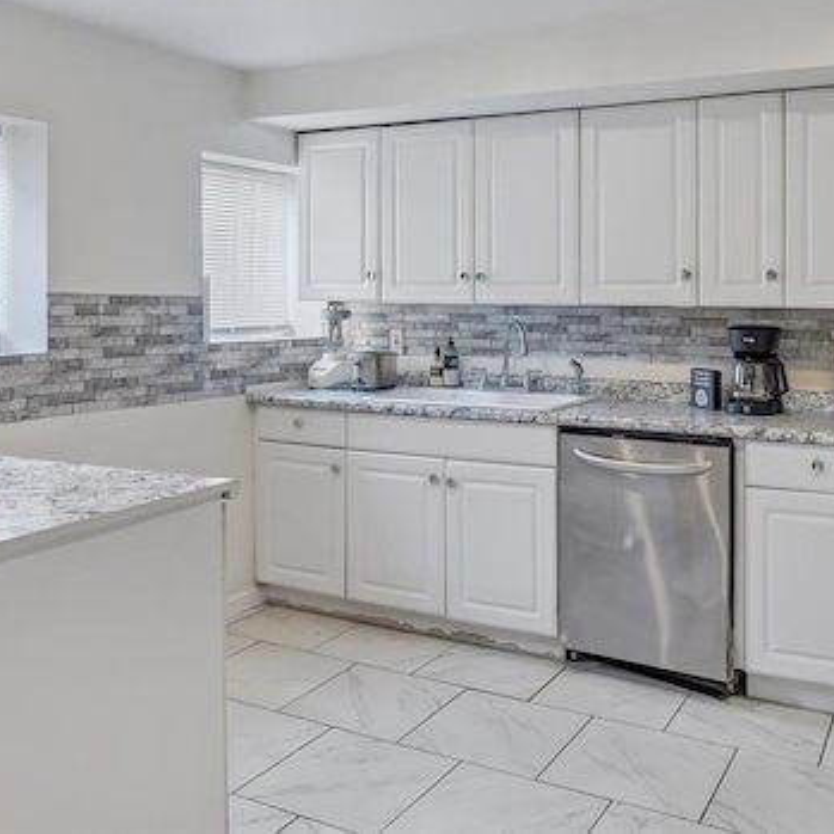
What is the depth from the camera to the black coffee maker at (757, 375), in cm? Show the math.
Edges: (757, 324), (757, 415)
Real size parallel to the image plane ≈ 32.7 cm
Size in the image = 415 - 324 = 91 px
Focal length ≈ 950 px
Depth = focal length · real size / size in the image = 950 · 32.7 / 91 = 341.4 cm
